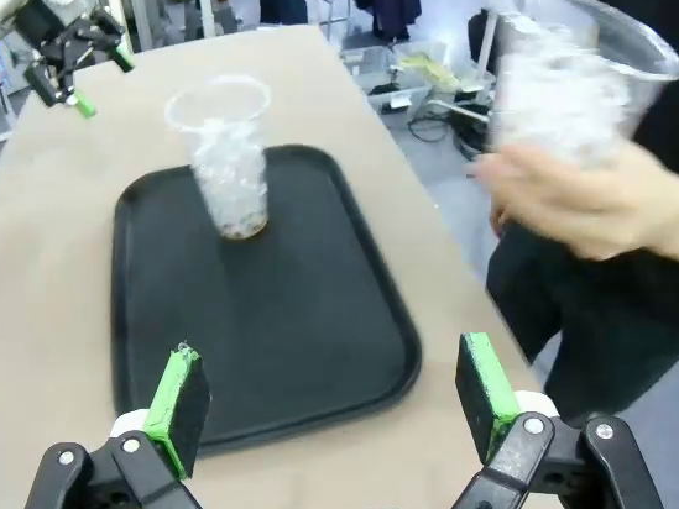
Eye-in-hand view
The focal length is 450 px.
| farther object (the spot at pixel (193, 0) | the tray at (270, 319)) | the spot at pixel (193, 0) |
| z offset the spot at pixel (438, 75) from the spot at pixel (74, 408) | 1.83 m |
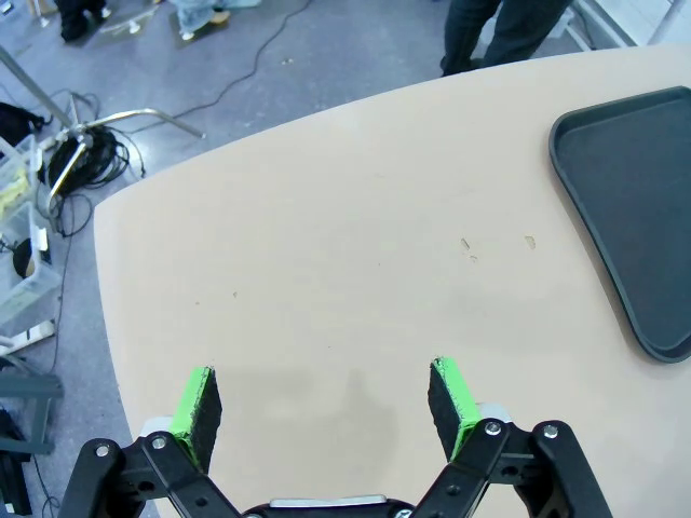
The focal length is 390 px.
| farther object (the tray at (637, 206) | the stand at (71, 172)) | the stand |
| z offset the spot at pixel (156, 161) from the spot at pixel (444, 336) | 1.09 m |
